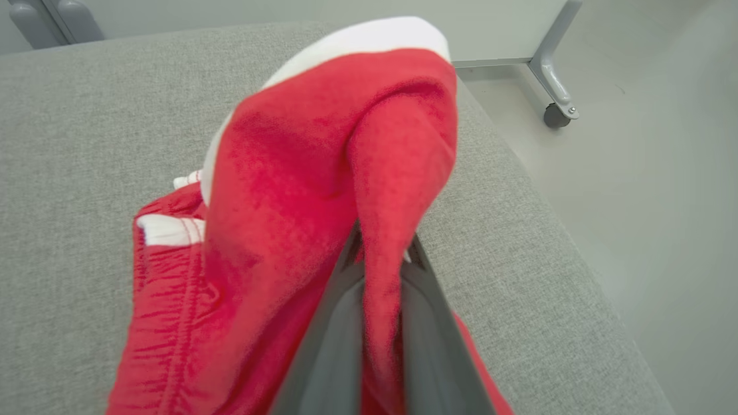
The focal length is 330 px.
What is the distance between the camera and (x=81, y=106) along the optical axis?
0.21m

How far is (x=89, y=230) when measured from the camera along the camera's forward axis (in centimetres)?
17.1

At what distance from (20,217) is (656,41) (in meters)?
1.65

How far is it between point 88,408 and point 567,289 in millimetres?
253

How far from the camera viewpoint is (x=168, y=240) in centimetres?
12.5

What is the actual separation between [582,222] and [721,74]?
3.220 feet

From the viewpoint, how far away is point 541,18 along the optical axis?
71.6cm

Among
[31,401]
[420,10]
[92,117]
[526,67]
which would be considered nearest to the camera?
[31,401]

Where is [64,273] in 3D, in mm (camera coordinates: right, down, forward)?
(-152, 33, 159)

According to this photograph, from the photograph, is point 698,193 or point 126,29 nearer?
point 126,29

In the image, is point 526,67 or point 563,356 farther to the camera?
point 526,67

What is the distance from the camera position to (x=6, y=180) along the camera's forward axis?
17.7 centimetres

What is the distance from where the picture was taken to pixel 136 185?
0.620 ft

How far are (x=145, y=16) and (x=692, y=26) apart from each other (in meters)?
1.82

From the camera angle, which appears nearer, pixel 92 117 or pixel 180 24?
pixel 92 117

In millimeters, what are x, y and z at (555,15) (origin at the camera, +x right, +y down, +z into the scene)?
(428, -440, 719)

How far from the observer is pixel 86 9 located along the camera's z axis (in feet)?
1.54

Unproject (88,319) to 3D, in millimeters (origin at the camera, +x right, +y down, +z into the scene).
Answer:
(-133, 53, 152)

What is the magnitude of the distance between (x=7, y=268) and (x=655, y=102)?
1297mm

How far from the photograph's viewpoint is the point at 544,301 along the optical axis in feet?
0.64

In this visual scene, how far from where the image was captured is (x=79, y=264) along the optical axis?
163 millimetres

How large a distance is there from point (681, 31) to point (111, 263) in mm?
1791

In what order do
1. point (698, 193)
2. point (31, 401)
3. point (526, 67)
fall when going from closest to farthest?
point (31, 401)
point (698, 193)
point (526, 67)
